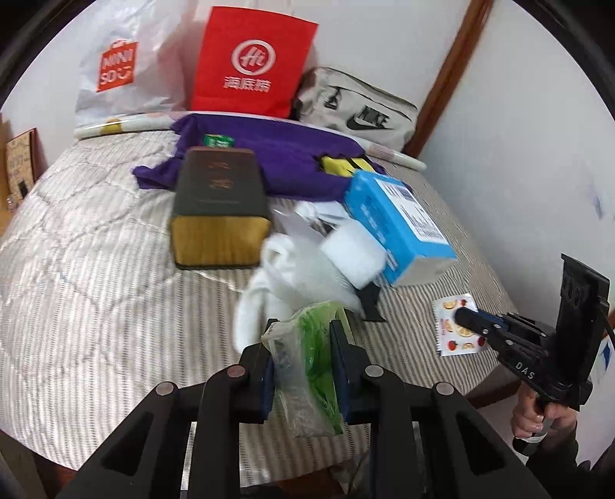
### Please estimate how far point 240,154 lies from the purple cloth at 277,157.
15.2 centimetres

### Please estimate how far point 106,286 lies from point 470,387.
39.6 centimetres

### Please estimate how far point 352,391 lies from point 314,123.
56.2 centimetres

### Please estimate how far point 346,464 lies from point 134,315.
20.6 centimetres

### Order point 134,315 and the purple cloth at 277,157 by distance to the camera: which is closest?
point 134,315

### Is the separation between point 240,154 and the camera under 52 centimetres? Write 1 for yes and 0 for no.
1

